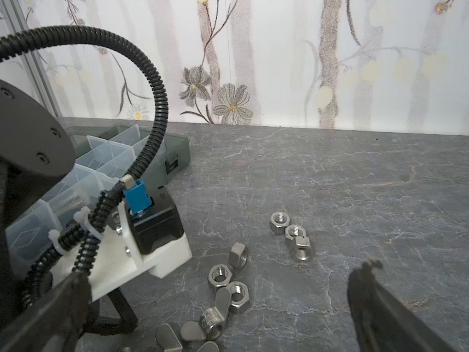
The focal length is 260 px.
The organizer box located at (181, 151) within 0.9 meters of the fingers' ends? Write 1 for yes and 0 for no.
1

